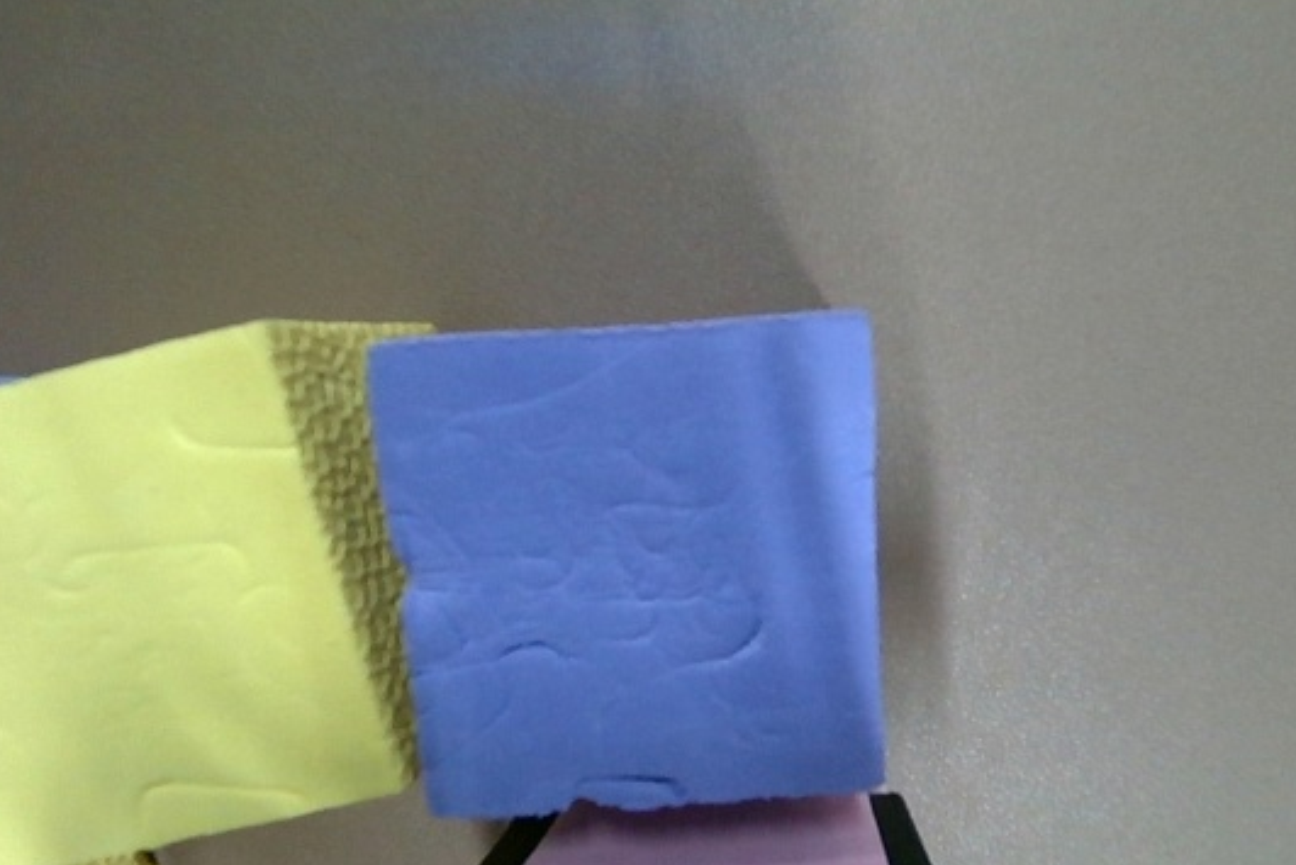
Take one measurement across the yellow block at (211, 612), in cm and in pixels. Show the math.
Physical size ≈ 6.2 cm
Edge pixels: (211, 332), (211, 832)
Size in the image = 832 - 332 = 500 px
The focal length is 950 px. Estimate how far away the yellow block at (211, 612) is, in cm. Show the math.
Distance from the camera = focal length · physical size / size in the image = 950 · 6.2 / 500 = 11.8 cm
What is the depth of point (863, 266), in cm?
16.6
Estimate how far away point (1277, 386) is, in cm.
16.9
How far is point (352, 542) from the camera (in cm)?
11.7
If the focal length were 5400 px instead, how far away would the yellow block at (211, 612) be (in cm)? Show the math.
Distance from the camera = focal length · physical size / size in the image = 5400 · 6.2 / 500 = 67.0 cm
